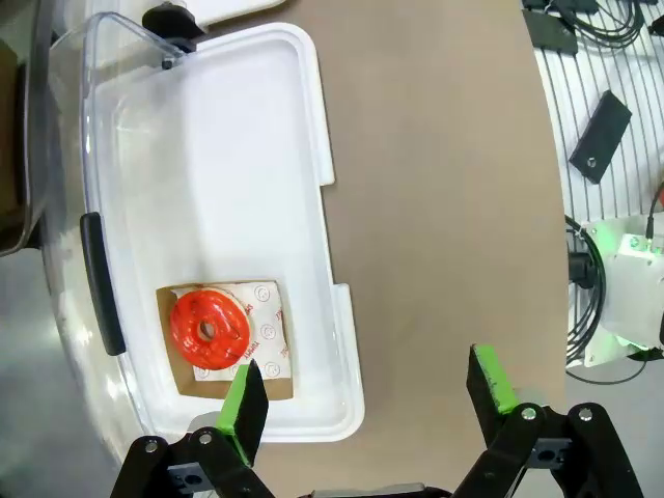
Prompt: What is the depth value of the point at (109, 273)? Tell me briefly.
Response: From where the picture was taken, the point at (109, 273) is about 21.2 cm away.

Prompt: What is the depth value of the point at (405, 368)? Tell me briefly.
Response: From where the picture was taken, the point at (405, 368) is about 39.5 cm away.

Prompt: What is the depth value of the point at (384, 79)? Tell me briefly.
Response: From where the picture was taken, the point at (384, 79) is about 35.8 cm away.

